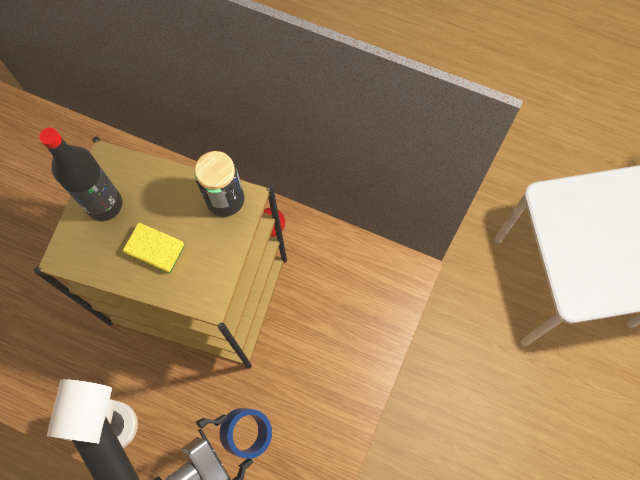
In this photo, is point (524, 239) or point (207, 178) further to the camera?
point (524, 239)

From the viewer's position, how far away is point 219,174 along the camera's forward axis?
130.0 centimetres

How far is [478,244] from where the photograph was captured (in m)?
2.595

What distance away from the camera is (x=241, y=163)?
2461mm

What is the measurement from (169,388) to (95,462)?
21.44 inches

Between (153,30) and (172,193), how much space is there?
60.9 centimetres

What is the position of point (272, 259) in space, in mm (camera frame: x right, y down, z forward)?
(-116, 48, 1742)

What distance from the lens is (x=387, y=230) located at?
2.454 metres

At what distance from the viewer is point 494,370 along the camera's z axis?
2.449 metres

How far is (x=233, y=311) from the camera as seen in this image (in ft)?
5.045

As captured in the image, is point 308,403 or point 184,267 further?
point 308,403

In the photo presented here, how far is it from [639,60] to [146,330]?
2191 millimetres

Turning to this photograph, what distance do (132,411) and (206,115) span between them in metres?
0.925

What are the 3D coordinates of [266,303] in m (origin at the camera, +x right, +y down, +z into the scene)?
(-0.140, 0.166, 1.871)

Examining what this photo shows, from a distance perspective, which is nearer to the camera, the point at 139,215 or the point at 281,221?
the point at 139,215

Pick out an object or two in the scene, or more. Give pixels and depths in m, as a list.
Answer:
- bottle [82,177]: 1.257 m
- sponge [154,247]: 1.390 m

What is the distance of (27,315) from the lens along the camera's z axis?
1.886m

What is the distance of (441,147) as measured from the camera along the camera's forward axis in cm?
176.7
